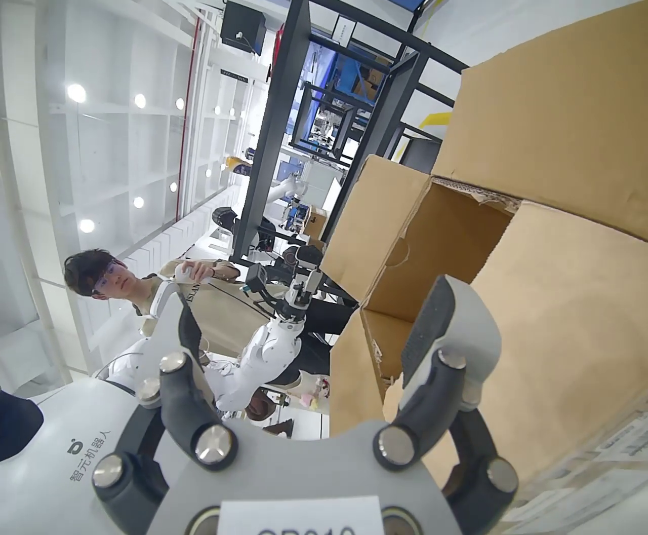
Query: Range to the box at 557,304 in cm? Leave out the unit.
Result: 13.1
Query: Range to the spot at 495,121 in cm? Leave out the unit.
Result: 20.7
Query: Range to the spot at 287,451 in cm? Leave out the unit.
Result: 6.2
